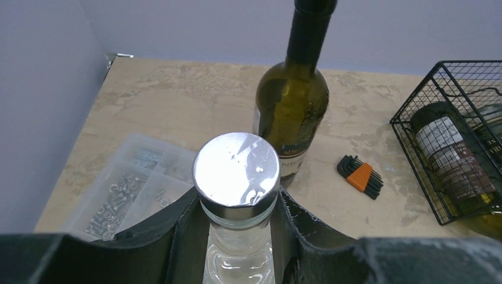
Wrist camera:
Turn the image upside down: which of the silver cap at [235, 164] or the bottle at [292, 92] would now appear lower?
the bottle
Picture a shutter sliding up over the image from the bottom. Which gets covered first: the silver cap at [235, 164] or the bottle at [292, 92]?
the silver cap
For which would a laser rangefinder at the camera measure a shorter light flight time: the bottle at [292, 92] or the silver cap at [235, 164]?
the silver cap
